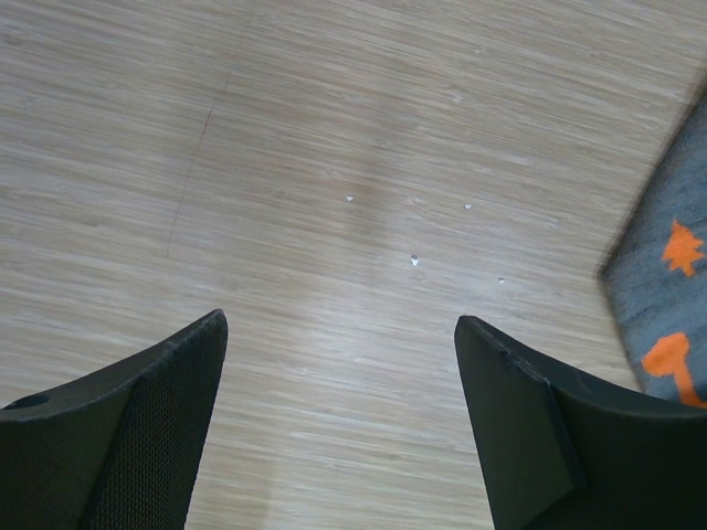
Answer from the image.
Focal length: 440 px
(1) Where along the depth axis is the surface at [170, 137], counting from the camera? Answer in a sentence.
Solution: From the lens, the surface at [170, 137] is about 11.0 in away.
(2) Is it the patterned towel at [668, 298] or the surface at [44, 61] that's closer to the camera? Answer in a sentence.
Solution: In the depth comparison of the patterned towel at [668, 298] and the surface at [44, 61], the closer one is the surface at [44, 61].
(3) Taking depth into account, what's the distance between the patterned towel at [668, 298] and the surface at [44, 61]? Answer in a sentence.
Solution: The estimated distance from the surface at [44, 61] to the patterned towel at [668, 298] is 18.0 in.
(4) Find the depth of the surface at [612, 139]. Answer in a sentence.
Solution: From the lens, the surface at [612, 139] is about 11.8 in away.
(5) What is the true 3D distance from the surface at [323, 432] to the surface at [620, 222]? Answer in a sentence.
Solution: Between the surface at [323, 432] and the surface at [620, 222], the distance is 10.5 in.
(6) Next, the distance between the surface at [612, 139] and the surface at [322, 244]. Answer in a sentence.
Solution: The distance from the surface at [612, 139] to the surface at [322, 244] is 8.4 in.
